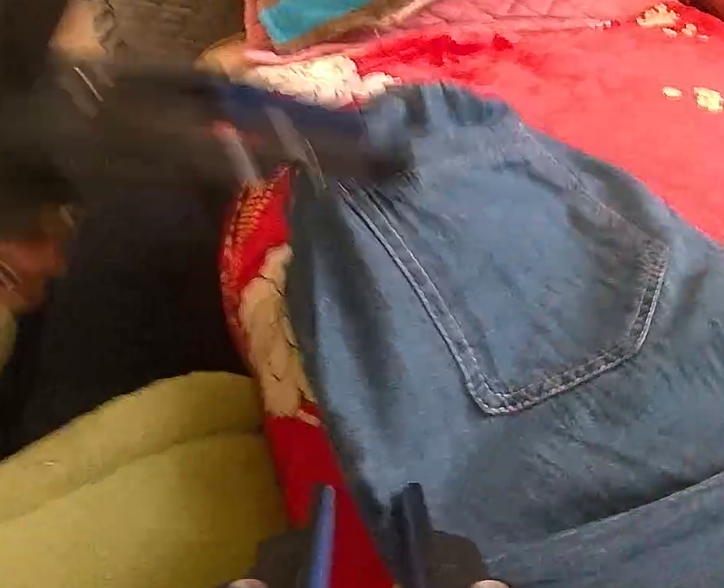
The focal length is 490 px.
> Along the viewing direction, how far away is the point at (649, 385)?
about 130mm
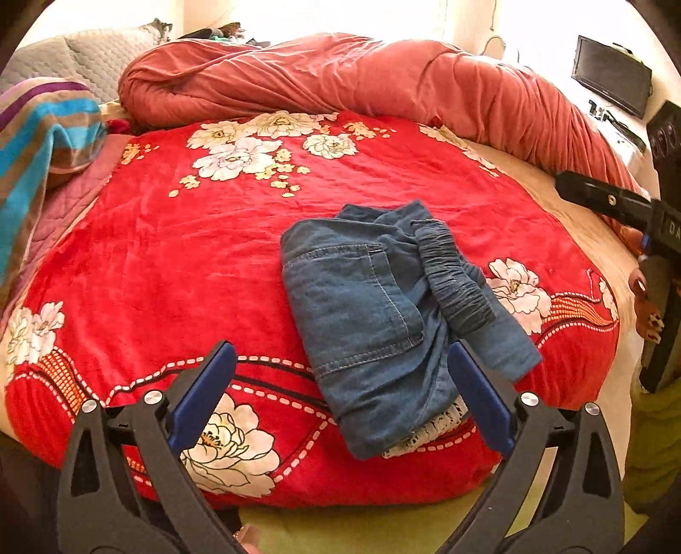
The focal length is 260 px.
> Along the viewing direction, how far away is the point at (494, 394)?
about 70mm
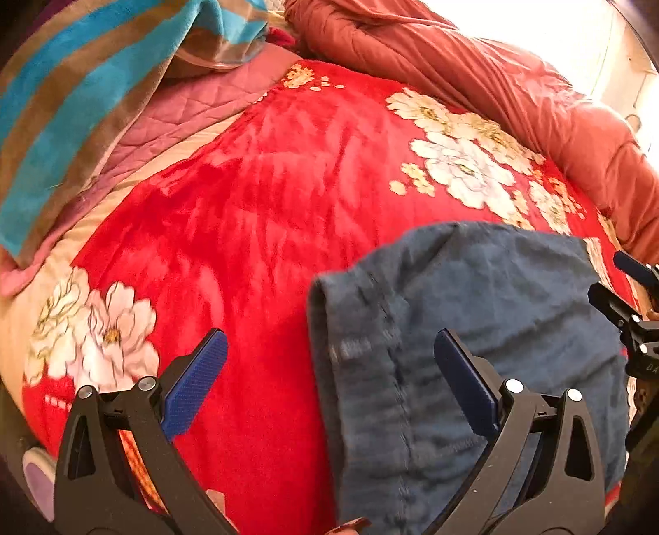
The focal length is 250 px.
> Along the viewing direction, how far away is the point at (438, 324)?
about 144mm
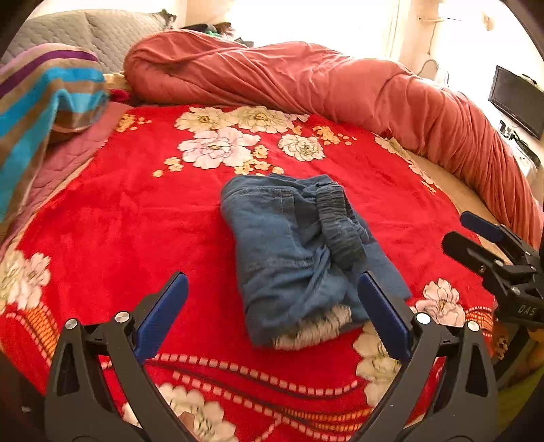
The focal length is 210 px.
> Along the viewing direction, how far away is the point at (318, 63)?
about 569mm
